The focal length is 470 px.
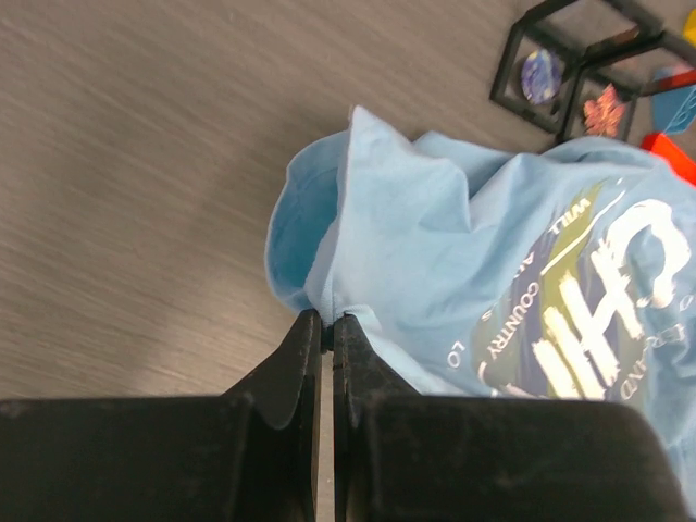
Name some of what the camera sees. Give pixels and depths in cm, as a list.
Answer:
- desk [89,163]: 27.9 cm
- T-shirt [481,262]: 34.7 cm
- brooch [604,109]: 40.7 cm
- black box [575,103]: 40.1 cm

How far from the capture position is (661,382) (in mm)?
468

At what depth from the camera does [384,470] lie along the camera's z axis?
0.032 meters

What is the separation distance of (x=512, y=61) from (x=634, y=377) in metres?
0.316

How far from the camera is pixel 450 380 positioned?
1.207 ft

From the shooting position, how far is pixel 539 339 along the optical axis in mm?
411

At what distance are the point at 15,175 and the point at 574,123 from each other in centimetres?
41.7

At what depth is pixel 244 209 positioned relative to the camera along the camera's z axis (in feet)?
1.031

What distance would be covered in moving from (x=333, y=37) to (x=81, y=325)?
255mm

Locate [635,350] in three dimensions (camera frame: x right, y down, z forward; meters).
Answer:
(0.273, 0.085, 0.452)

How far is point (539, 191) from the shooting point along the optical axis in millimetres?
352

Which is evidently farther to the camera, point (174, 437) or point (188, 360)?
point (188, 360)

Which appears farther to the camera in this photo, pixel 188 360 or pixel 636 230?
pixel 636 230

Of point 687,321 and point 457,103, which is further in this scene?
point 687,321

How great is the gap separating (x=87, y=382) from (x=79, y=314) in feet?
0.140

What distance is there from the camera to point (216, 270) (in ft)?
1.017

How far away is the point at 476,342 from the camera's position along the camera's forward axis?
38.2 centimetres

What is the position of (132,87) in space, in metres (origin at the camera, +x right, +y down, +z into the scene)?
(-0.134, -0.107, 0.285)
